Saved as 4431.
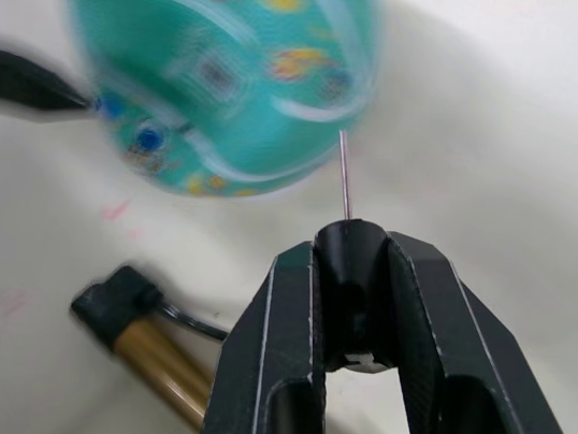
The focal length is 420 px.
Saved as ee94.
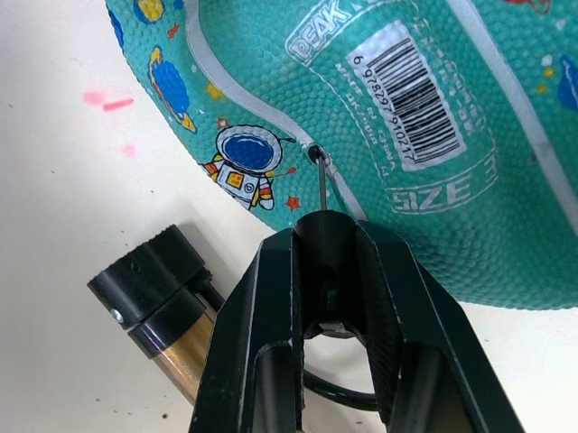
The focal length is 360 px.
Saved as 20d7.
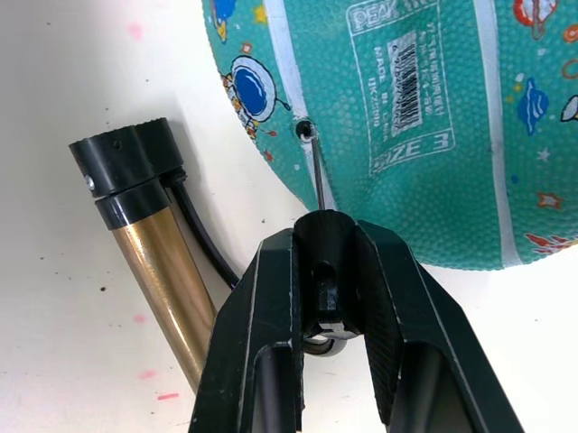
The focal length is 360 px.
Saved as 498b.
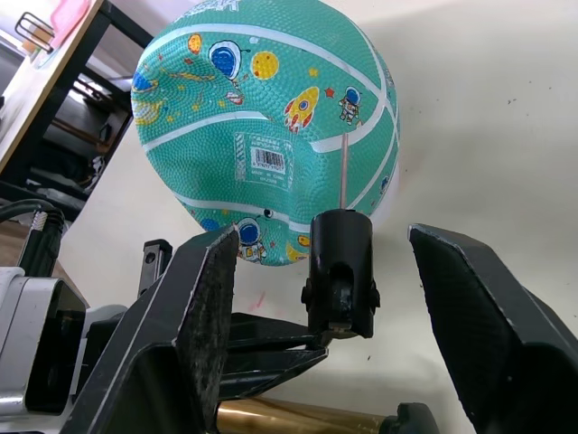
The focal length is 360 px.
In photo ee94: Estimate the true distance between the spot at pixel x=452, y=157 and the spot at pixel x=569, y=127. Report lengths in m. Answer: They're about 0.025 m apart.
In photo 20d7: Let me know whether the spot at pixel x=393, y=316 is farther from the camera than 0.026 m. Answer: yes
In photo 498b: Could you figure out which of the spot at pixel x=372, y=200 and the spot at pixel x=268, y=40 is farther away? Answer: My answer is the spot at pixel x=372, y=200.
